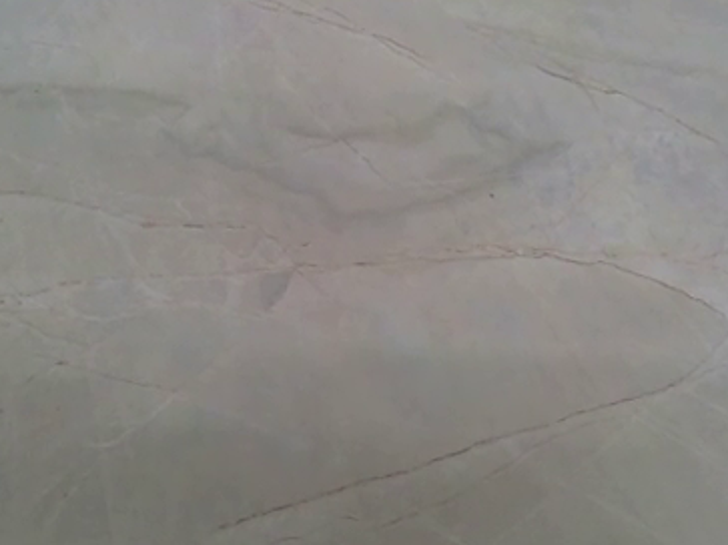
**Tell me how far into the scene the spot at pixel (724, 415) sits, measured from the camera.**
6.5 inches

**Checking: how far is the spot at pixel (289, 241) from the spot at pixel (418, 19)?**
3.5 inches

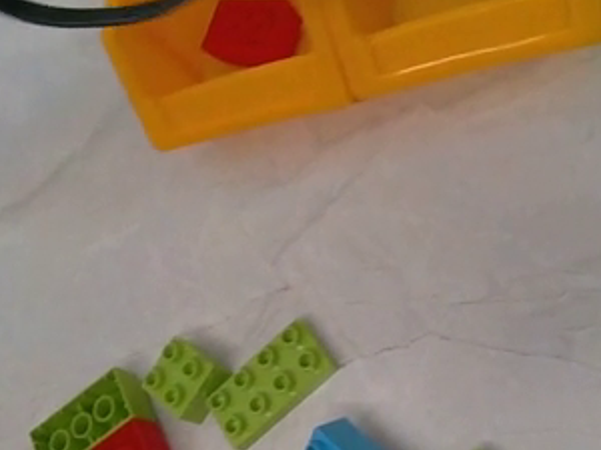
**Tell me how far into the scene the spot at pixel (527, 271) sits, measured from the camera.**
13.5 inches

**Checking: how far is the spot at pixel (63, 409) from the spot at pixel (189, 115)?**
6.6 inches

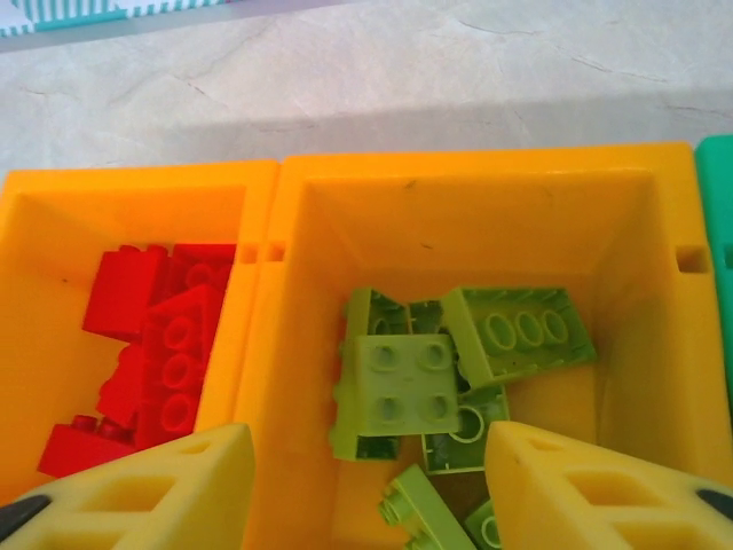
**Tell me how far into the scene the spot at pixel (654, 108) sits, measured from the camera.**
8.1 inches

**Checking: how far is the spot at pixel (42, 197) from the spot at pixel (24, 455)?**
4.1 inches

